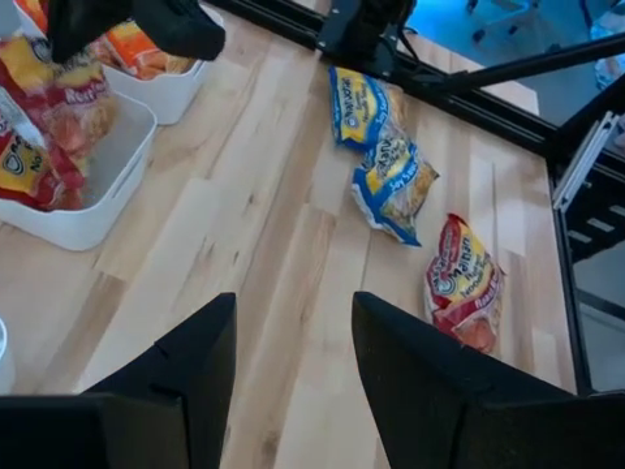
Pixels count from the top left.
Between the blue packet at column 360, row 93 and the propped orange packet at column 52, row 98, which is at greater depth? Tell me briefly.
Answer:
That's the blue packet.
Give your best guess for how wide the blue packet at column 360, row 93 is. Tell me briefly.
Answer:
Just about 7.6 centimetres.
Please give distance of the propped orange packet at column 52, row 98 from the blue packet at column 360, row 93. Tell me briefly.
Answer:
Best guess: 40.7 centimetres.
